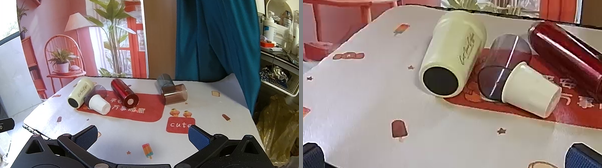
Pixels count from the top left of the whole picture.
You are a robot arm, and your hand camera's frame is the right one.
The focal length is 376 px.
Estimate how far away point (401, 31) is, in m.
0.755
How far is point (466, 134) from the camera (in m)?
0.478
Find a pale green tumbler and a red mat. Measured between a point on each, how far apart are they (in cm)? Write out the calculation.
Pale green tumbler: pixel (452, 53), depth ~ 53.5 cm
Red mat: pixel (595, 110), depth ~ 50.4 cm
Difference in the image plane ~ 22.0 cm
Depth difference = 53.5 - 50.4 = 3.1 cm
Total distance = sqrt(difference in the image plane**2 + depth difference**2) = sqrt(22.0**2 + 3.1**2) = 22.2 cm
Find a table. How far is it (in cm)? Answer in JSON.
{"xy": [449, 160], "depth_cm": 44.0}
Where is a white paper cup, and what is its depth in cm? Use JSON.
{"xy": [531, 90], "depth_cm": 48.7}
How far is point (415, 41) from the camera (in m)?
0.709
